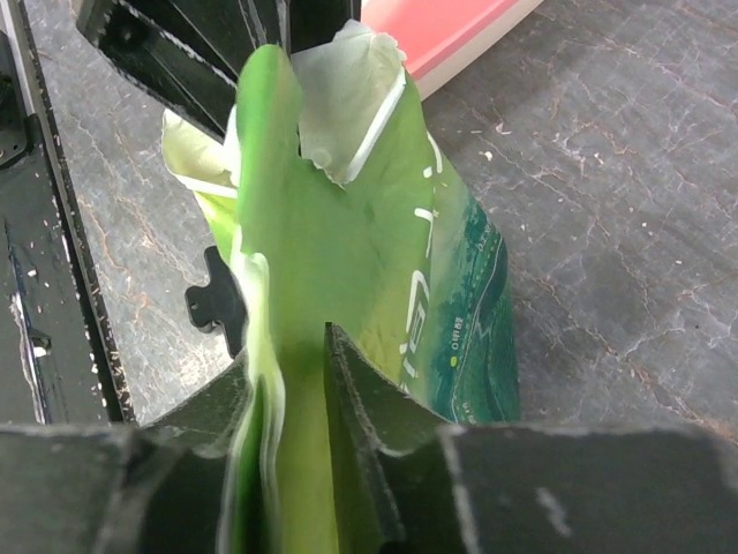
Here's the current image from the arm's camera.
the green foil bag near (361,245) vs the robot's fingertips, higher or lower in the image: higher
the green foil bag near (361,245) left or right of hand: right
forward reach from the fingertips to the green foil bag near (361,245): 0.033 metres
